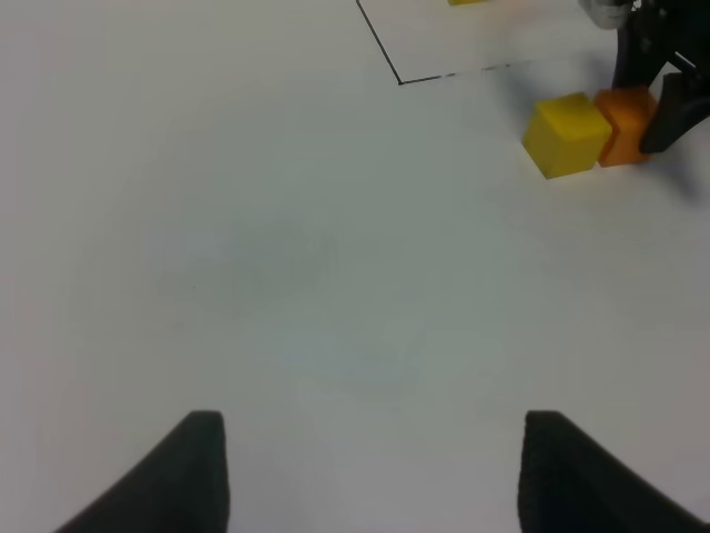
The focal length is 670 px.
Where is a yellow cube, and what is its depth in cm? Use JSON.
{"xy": [568, 133], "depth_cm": 45.2}
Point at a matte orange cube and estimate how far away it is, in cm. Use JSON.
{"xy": [627, 108], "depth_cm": 46.5}
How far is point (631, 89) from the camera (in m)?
0.474
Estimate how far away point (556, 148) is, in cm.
45.7
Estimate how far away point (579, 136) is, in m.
0.451
